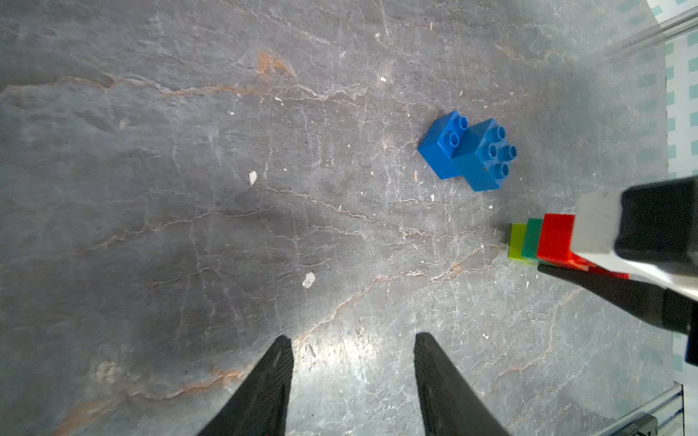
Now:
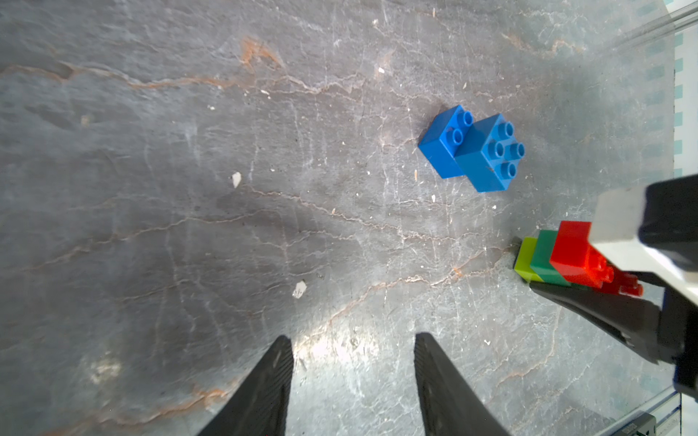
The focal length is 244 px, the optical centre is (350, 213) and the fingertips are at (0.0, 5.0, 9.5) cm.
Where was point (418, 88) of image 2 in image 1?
[417, 96]
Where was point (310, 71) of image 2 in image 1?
[319, 80]
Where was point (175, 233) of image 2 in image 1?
[198, 225]
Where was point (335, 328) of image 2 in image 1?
[341, 317]
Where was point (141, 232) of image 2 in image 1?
[169, 224]
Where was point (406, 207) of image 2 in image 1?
[407, 205]
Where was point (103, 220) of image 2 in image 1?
[136, 212]
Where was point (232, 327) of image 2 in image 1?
[248, 313]
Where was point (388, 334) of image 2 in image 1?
[391, 324]
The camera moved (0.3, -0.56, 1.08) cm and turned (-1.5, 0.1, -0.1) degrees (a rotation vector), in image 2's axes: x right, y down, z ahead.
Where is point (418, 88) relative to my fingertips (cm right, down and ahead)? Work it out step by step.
In image 1: (417, 96)
Lens distortion: small
Corrected for the turn = (417, 96) rotated by (1.5, -0.1, 0.1) degrees = (418, 88)
Disparity in x = 418 - 418 = 0 px, too small to triangulate
Depth by eye ≈ 16.9 cm
Right of the camera ≈ 4.7 cm
Down from the camera ≈ -8.0 cm
From the fingertips = (right, down, depth) - fingertips = (4.7, -8.0, 16.9) - (0.0, 5.0, 9.5) = (4.7, -13.0, 7.4) cm
Would the fingertips close on that exact spot? no
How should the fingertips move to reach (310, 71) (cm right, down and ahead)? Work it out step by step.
In image 1: (319, 80)
Lens distortion: small
Corrected for the turn = (319, 80) rotated by (1.5, -0.1, 0.1) degrees = (318, 72)
Disparity in x = 318 - 310 = 8 px, too small to triangulate
Depth by eye ≈ 13.2 cm
Right of the camera ≈ -2.1 cm
Down from the camera ≈ -7.2 cm
From the fingertips = (right, down, depth) - fingertips = (-2.1, -7.2, 13.2) - (0.0, 5.0, 9.5) = (-2.1, -12.2, 3.7) cm
Would the fingertips close on that exact spot? no
